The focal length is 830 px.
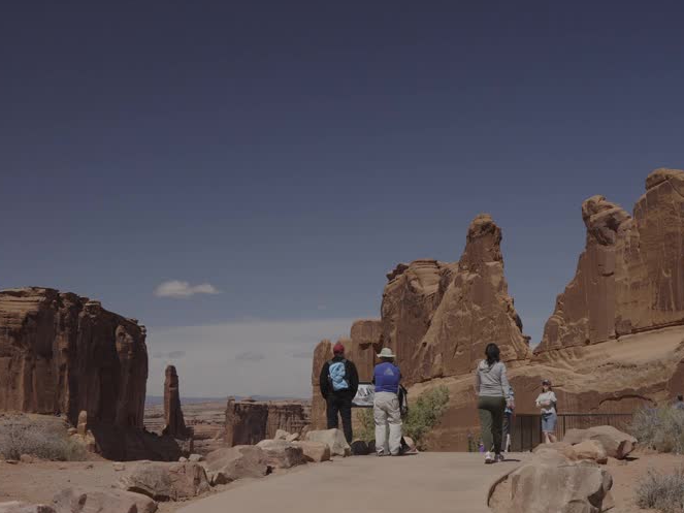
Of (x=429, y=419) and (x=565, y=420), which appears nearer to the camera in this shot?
(x=565, y=420)

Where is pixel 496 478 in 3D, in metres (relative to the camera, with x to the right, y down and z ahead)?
(2.10, 3.01, 11.03)

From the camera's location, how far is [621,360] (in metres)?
35.3

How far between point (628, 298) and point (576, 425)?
8.93 metres

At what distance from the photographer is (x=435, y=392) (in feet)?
143

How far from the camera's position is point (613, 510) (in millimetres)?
10799

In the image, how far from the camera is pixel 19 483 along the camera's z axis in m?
13.0

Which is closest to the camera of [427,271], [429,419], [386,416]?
[386,416]

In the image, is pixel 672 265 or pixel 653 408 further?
pixel 672 265

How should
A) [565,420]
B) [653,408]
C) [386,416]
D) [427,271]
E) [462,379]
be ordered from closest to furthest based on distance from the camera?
[386,416] → [653,408] → [565,420] → [462,379] → [427,271]

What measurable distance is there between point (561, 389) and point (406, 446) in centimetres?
2254

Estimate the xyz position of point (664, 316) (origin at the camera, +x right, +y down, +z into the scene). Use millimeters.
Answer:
(15166, 2817, 37362)

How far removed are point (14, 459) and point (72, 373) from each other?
2636 inches

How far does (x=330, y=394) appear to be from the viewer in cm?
1610

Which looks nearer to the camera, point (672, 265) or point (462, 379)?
point (672, 265)

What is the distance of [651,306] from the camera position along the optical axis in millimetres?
38111

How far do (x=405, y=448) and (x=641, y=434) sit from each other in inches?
261

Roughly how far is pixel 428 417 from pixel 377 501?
3096 centimetres

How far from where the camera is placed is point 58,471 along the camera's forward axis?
48.5 ft

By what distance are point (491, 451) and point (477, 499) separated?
4024 millimetres

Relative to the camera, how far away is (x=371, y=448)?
60.0 ft

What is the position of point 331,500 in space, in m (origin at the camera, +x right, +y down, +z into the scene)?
(-0.10, 2.69, 9.20)

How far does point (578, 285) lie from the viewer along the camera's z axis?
43075 mm
